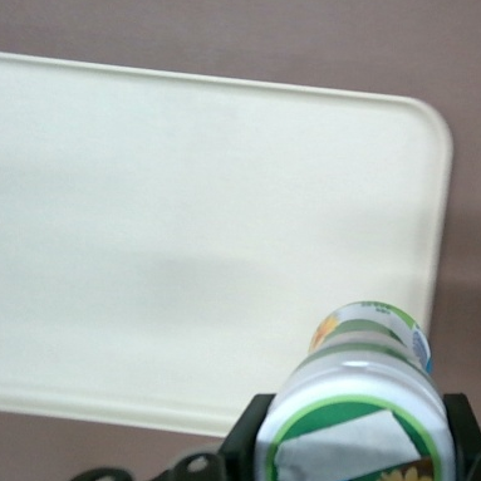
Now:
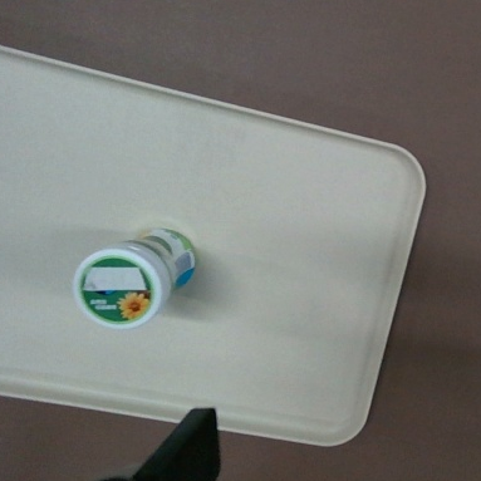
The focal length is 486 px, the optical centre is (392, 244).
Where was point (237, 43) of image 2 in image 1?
[212, 4]
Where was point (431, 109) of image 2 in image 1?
[447, 47]
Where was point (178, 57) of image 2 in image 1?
[152, 31]
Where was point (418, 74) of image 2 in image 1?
[426, 6]
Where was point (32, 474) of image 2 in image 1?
out of view
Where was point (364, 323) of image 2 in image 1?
hidden
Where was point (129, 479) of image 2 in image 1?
on the gripper
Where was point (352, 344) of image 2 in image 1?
hidden
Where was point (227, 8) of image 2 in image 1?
out of view
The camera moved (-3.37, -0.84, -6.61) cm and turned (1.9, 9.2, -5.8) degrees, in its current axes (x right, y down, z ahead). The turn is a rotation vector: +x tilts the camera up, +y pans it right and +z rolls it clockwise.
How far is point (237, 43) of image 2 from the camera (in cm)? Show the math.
Same point in image 1: (212, 4)
Lens distortion: small
Corrected for the turn = (212, 4) rotated by (-1.9, -9.2, 5.8) degrees = (148, -14)
Parallax in x = 148 - 237 = -89 px
Pixels from centre = 148 - 392 = -244 px
Depth = (focal length * move right - pixels from centre * move ahead) / parallax = (486 * (-3.37) - (-244) * (-6.61)) / (-89) = (-1637.82 - 1612.84) / (-89) = -3250.66 / (-89) = 36.5 cm
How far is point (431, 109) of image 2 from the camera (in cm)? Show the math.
Same point in image 1: (447, 47)
Lens distortion: small
Corrected for the turn = (447, 47) rotated by (-1.9, -9.2, 5.8) degrees = (387, 70)
Parallax in x = 387 - 431 = -44 px
Pixels from centre = 387 - 392 = -5 px
Depth = (focal length * move right - pixels from centre * move ahead) / parallax = (486 * (-3.37) - (-5) * (-6.61)) / (-44) = (-1637.82 - 33.05) / (-44) = -1670.87 / (-44) = 38.0 cm
